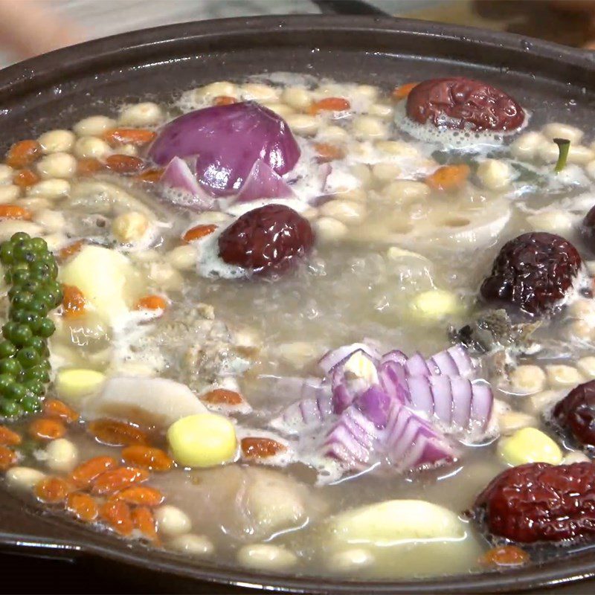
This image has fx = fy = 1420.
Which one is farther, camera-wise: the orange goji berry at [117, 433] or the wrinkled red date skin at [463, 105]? the wrinkled red date skin
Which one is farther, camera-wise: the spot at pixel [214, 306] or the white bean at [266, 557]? the spot at pixel [214, 306]
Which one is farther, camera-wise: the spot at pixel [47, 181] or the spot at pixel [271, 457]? the spot at pixel [47, 181]
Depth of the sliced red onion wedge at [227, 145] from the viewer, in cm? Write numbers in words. forty-six centimetres
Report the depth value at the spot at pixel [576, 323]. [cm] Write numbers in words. forty-two centimetres
